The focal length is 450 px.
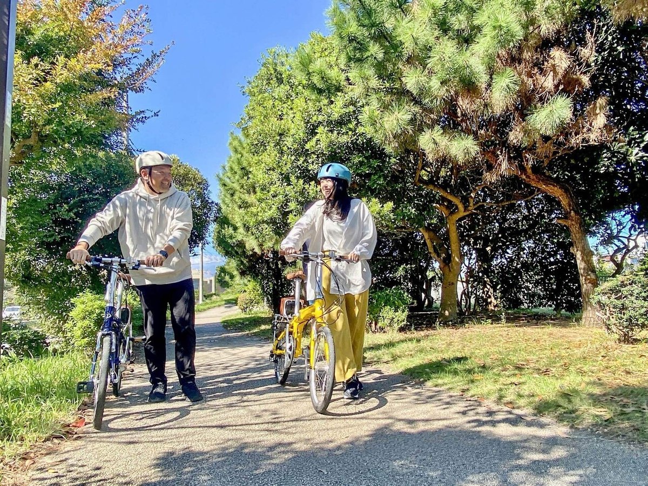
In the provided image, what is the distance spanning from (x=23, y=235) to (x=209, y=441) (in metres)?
5.21

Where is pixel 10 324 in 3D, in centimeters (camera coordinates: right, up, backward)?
(-495, -128, -718)

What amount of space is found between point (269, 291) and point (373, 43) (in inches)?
378

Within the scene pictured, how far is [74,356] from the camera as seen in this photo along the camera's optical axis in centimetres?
488

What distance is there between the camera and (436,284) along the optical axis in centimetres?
1270

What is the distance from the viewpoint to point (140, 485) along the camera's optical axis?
2266mm

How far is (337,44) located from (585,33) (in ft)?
11.9

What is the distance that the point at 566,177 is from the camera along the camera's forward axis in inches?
328

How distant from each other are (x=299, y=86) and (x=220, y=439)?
24.5 ft

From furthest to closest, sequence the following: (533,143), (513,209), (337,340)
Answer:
(513,209) > (533,143) > (337,340)

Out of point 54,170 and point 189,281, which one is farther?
point 54,170

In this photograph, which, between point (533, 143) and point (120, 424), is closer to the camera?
point (120, 424)

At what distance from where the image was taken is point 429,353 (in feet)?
18.9

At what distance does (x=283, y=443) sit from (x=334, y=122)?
20.4 feet

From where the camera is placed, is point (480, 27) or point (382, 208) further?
point (382, 208)

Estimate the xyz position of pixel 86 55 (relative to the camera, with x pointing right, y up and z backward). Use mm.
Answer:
(-3152, 2479, -6023)

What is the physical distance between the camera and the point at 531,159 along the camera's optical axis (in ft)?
23.8

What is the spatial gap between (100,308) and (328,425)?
12.4 feet

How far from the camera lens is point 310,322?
382 centimetres

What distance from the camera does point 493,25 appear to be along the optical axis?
5637 mm

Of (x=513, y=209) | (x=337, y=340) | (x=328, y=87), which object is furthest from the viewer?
(x=513, y=209)

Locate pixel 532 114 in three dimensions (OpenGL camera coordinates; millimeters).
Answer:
(2843, 1754, -6191)

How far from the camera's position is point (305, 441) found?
112 inches
